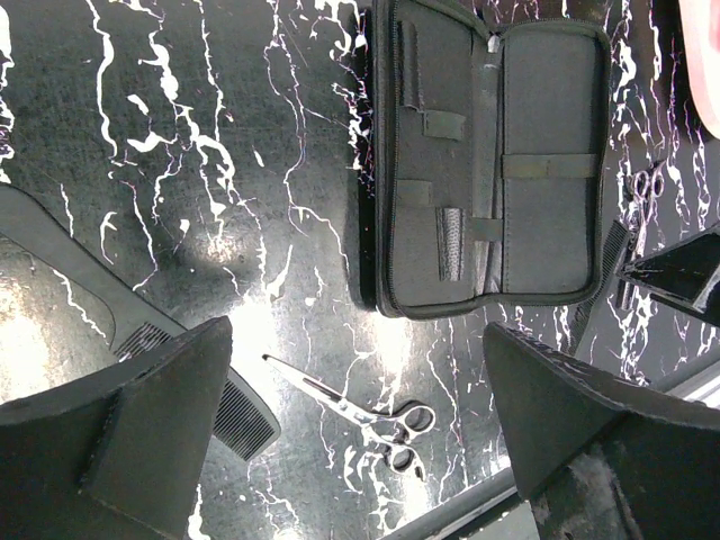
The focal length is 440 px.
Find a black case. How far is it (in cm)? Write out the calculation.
Pixel: (491, 137)
Edges: (491, 33), (491, 300)
Size in pixels = 300 - 33 = 267 px
Physical size ≈ 20.5 cm
Depth = focal length × physical size / size in pixels = 440 × 20.5 / 267 = 33.8 cm
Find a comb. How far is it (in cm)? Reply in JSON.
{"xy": [245, 426], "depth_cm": 27.5}
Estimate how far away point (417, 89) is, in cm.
29.6
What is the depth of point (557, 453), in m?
0.094
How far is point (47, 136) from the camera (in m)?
0.215
